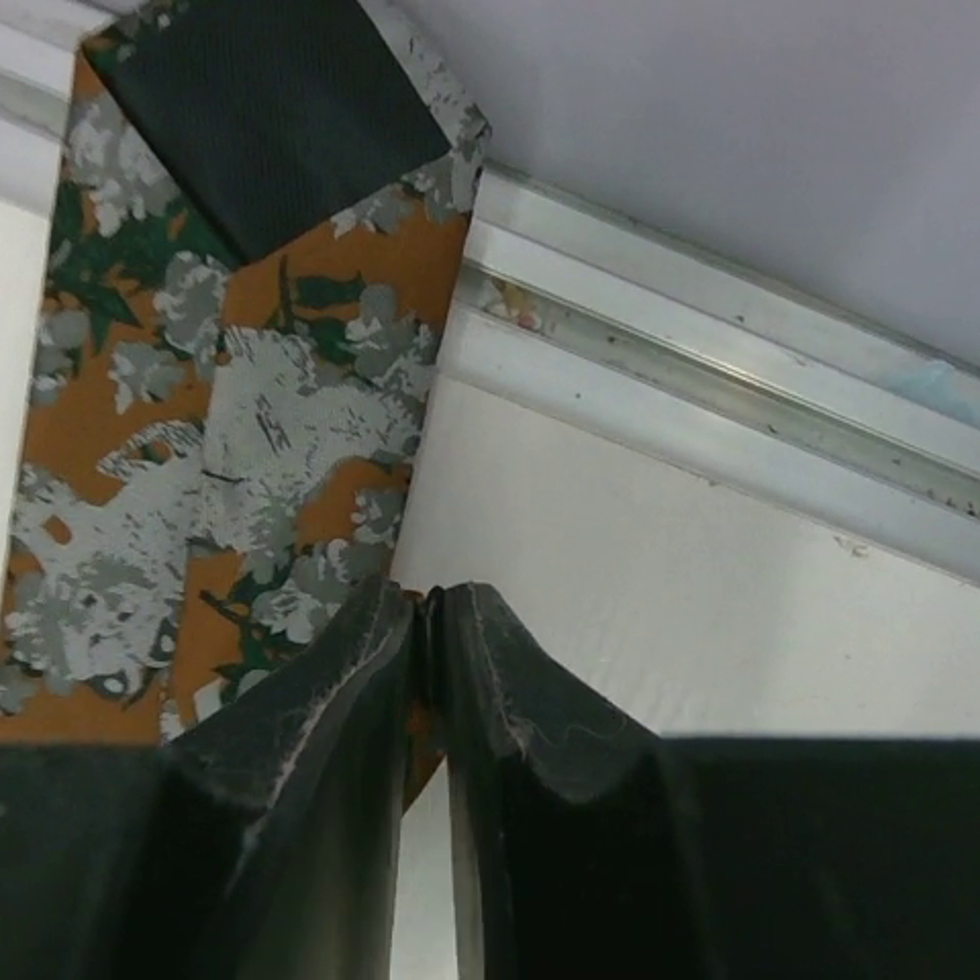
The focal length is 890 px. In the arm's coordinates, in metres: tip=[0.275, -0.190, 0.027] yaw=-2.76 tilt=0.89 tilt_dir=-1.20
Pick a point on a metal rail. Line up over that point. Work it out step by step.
Metal rail: pixel (807, 439)
Going straight down, the gripper lands at: (424, 584)
Offset right in the picture: about 0.084 m
Offset up in the picture: about 0.030 m
Picture right, in the arm's axes = (cos(yaw), sin(yaw)) = (cos(-2.76), sin(-2.76)) = (-0.928, -0.372)
Picture up, in the arm's axes = (-sin(yaw), cos(yaw)) = (0.372, -0.928)
Move = offset right * picture right + offset up * picture up = 0.084 * (-0.928, -0.372) + 0.030 * (0.372, -0.928) = (-0.067, -0.059) m
Target = tip + move = (0.275, -0.190) + (-0.067, -0.059) = (0.208, -0.249) m
Length of the move = sqrt((-0.067)^2 + (-0.059)^2) = 0.089 m
Already lined up (within 0.02 m)? 0.089 >= 0.02, so no
